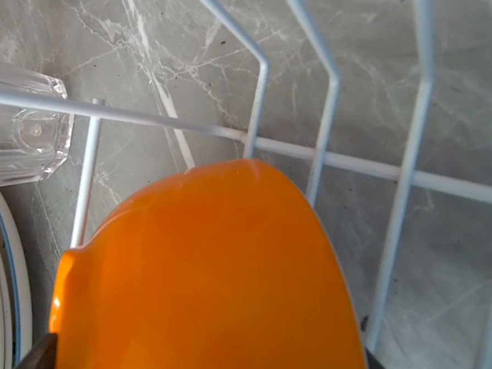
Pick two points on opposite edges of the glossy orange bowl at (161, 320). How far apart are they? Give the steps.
True span ≈ 6.7 cm
Opposite edges: (50, 321), (354, 319)
Span in pixels = √((354 − 50)² + (321 − 319)²) = 304 px
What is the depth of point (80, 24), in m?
0.235
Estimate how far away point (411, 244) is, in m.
0.126
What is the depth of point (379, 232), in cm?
13.1
